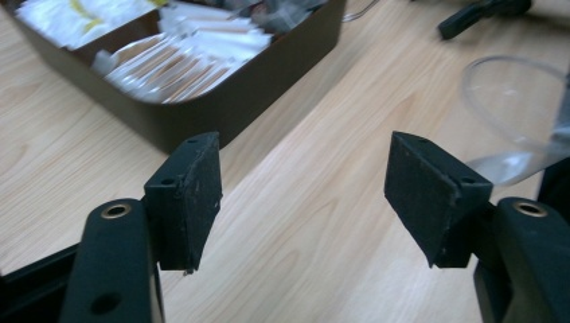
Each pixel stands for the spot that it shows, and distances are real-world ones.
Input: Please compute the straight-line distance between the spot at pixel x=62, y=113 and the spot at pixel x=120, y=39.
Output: approx 85 mm
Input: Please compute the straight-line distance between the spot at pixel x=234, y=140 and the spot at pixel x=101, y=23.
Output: approx 181 mm
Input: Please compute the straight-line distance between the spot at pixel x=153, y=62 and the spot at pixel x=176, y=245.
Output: approx 189 mm
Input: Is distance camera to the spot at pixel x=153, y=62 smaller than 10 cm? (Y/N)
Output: N
